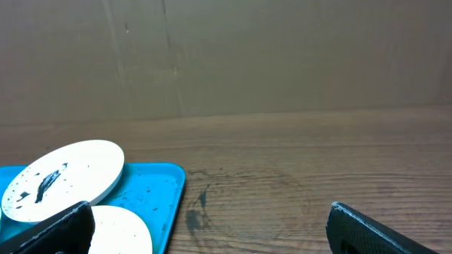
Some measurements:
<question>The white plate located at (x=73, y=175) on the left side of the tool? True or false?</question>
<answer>True.</answer>
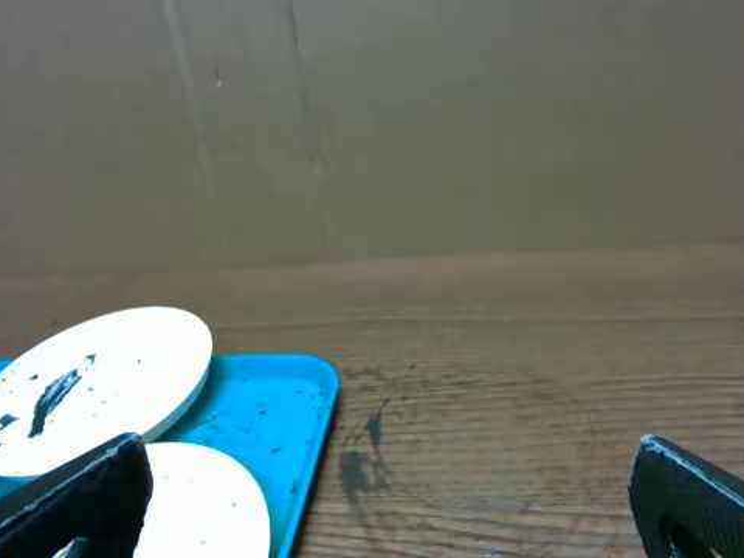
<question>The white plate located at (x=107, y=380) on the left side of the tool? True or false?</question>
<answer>True.</answer>
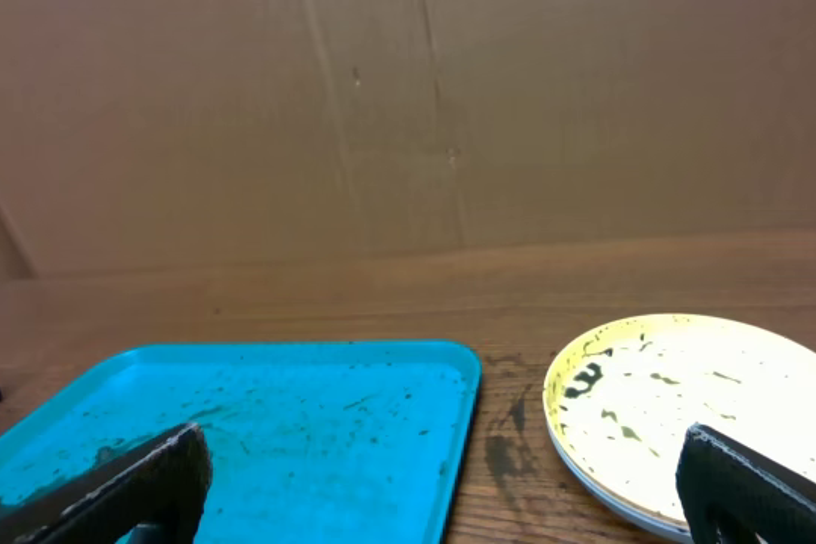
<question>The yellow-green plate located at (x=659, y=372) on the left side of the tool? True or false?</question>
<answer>False.</answer>
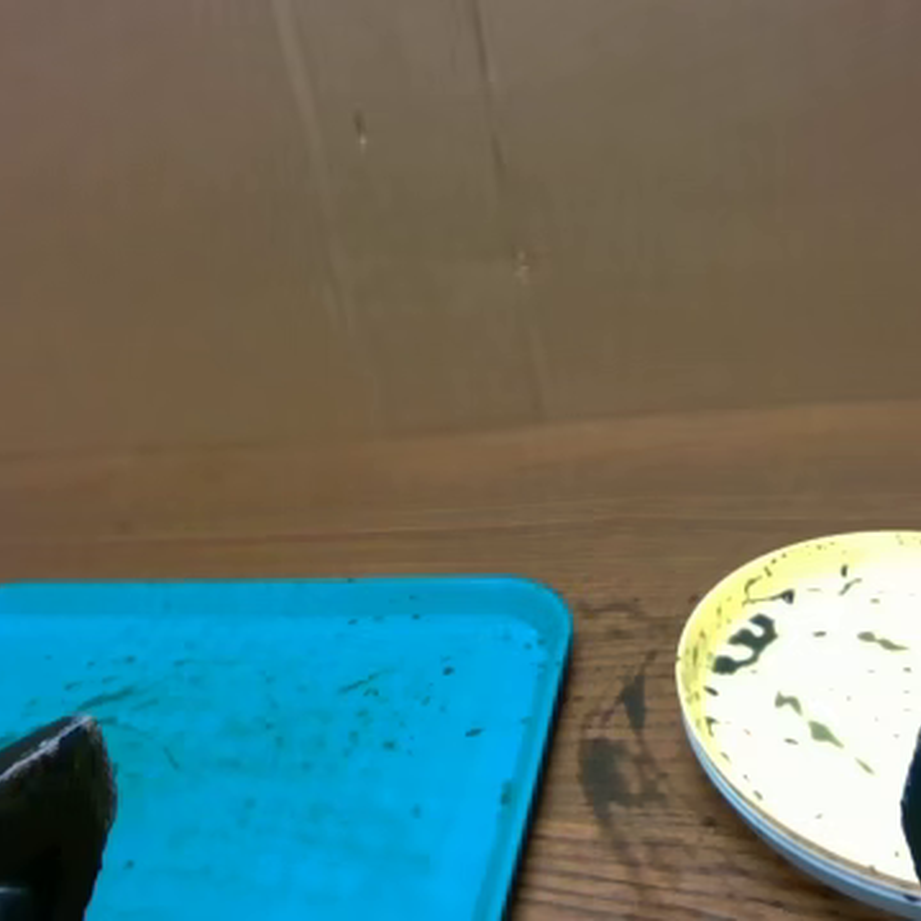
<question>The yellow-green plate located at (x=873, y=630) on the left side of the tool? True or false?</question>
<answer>False.</answer>
